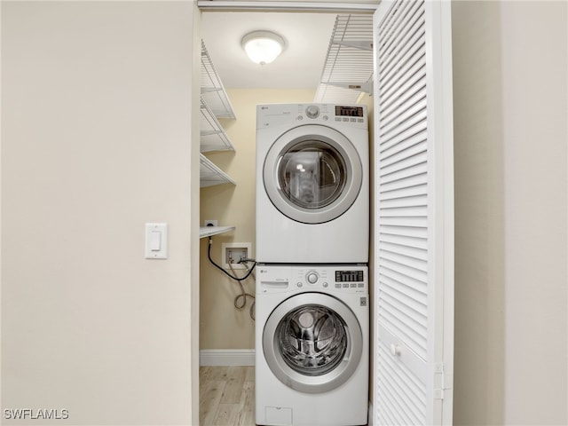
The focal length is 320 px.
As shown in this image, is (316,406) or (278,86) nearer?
(316,406)

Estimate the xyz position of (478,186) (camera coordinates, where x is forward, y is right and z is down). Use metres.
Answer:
(0.85, 0.51, -0.07)

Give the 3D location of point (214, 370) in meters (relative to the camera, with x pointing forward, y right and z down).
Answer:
(2.47, -0.53, 1.20)

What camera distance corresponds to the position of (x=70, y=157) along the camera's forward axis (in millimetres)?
1154

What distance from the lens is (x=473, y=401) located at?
87cm

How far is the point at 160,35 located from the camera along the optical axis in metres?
1.16

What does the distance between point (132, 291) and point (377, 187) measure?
949 mm

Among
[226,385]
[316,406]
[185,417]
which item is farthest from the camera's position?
[226,385]

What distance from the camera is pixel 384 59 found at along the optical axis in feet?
3.67

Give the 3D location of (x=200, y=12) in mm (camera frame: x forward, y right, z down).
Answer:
(1238, -320, -763)

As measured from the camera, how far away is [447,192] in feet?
2.51

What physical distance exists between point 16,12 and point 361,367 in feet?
6.96

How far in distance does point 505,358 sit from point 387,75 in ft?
2.91

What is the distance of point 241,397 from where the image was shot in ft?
6.81

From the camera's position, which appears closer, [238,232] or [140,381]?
[140,381]

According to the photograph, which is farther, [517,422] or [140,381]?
[140,381]

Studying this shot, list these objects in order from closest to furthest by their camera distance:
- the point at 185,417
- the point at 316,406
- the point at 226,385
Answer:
1. the point at 185,417
2. the point at 316,406
3. the point at 226,385

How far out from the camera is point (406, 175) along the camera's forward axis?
94cm

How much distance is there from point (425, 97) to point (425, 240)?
37cm

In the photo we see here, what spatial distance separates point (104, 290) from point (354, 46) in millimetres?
1488

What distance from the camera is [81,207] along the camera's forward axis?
115 cm

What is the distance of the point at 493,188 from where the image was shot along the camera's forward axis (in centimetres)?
80

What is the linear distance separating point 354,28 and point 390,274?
110cm
